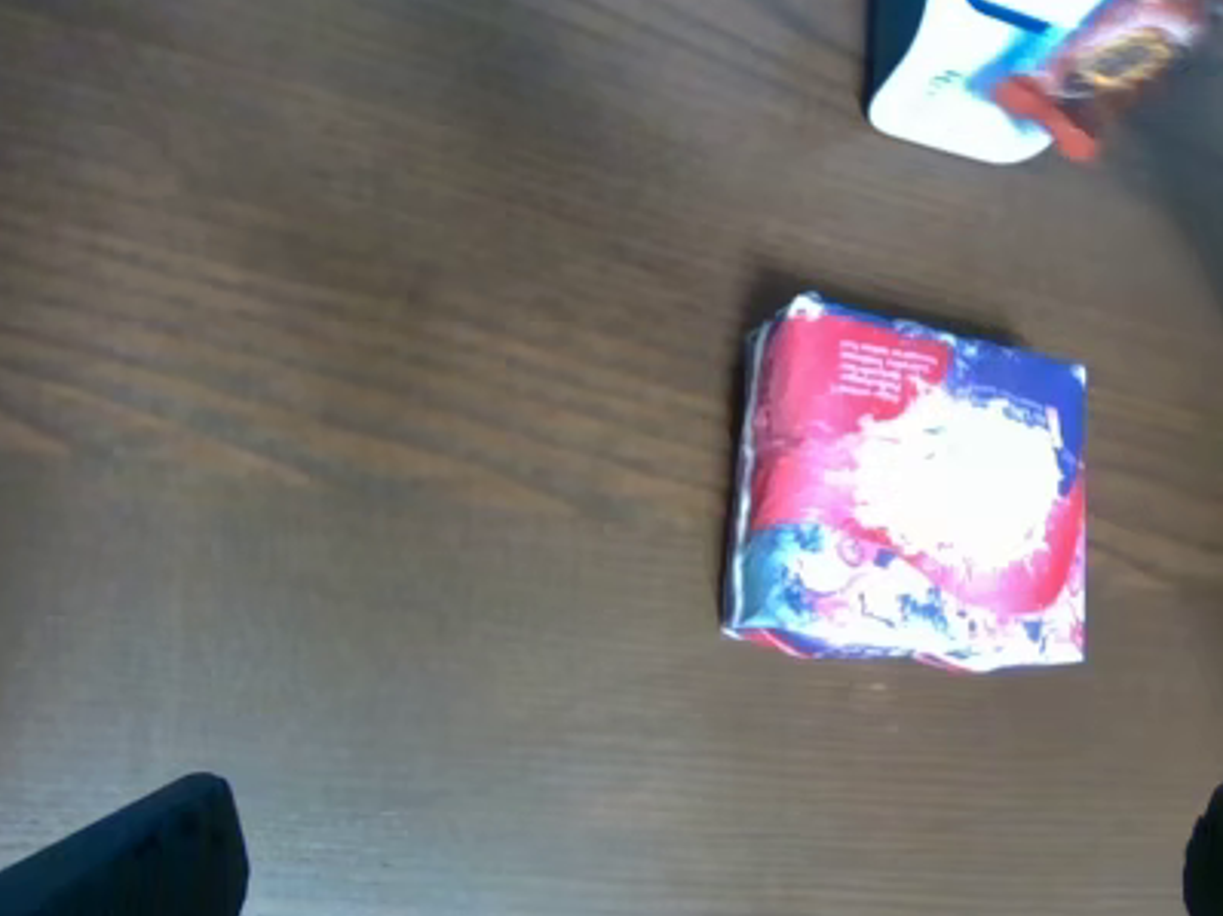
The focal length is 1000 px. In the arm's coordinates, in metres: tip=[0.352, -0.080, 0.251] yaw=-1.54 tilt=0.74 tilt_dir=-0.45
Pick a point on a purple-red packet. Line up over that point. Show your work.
Purple-red packet: at (908, 467)
Where the gripper would land: (402, 716)
Error right in the image ≈ 0.156 m
Error up in the image ≈ 0.086 m
Image right, in the arm's axes = (cos(yaw), sin(yaw)) = (cos(-1.54), sin(-1.54)) = (0.031, -1.000)
Image up, in the arm's axes = (-sin(yaw), cos(yaw)) = (1.000, 0.031)
Move = error right × image right + error up × image up = 0.156 × (0.031, -1.000) + 0.086 × (1.000, 0.031) = (0.091, -0.153) m
New position = tip + move = (0.352, -0.080) + (0.091, -0.153) = (0.443, -0.233) m
Length of the move = √(0.091² + (-0.153)²) = 0.178 m
Already lined up (within 0.02 m)? 0.178 ≥ 0.02, so no
